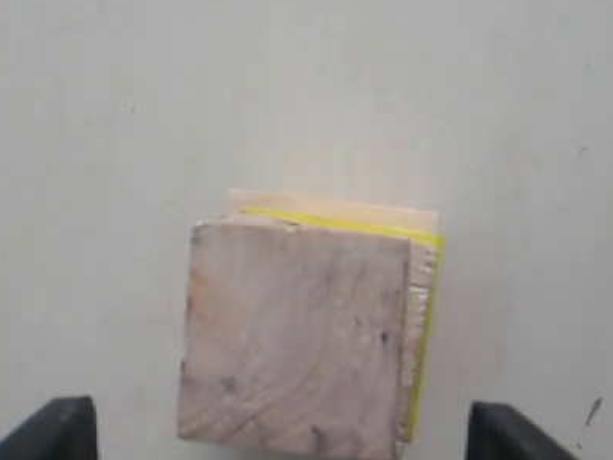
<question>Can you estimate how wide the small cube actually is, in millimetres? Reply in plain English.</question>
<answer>I'd say 38 millimetres.</answer>
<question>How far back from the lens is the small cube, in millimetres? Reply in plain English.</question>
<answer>I'd say 134 millimetres.</answer>
